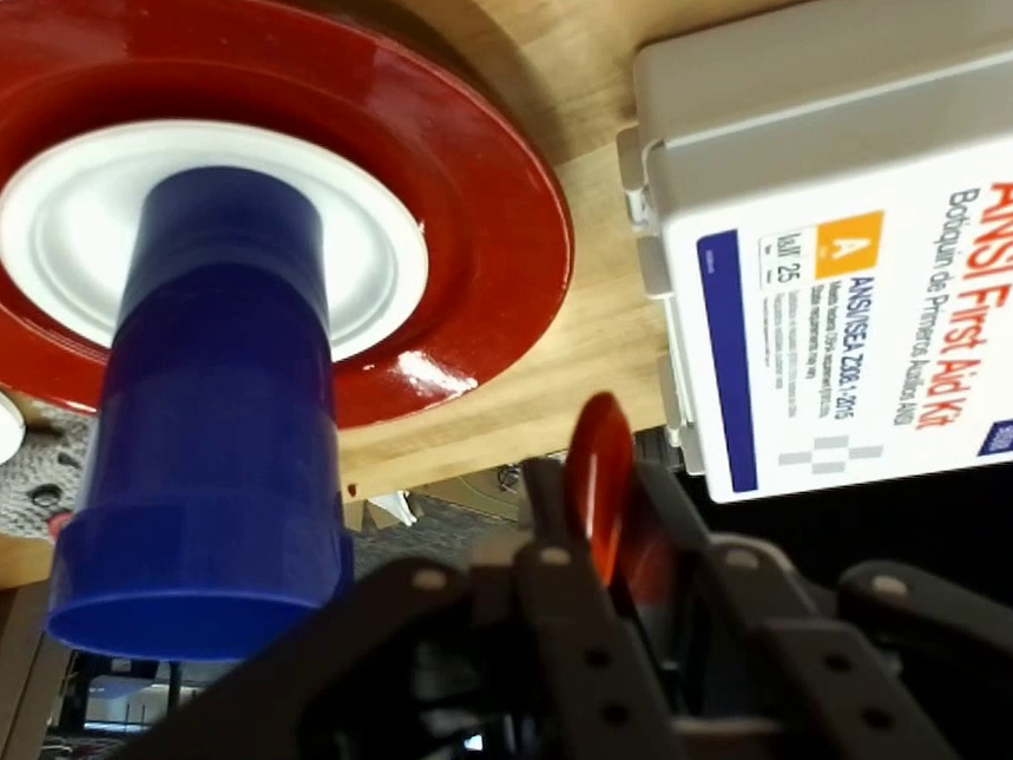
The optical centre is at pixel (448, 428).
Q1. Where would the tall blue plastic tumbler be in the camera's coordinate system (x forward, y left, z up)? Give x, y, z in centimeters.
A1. (21.8, 6.2, -3.1)

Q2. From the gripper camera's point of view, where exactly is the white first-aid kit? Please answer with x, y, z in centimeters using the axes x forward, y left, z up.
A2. (20.8, -11.2, 6.3)

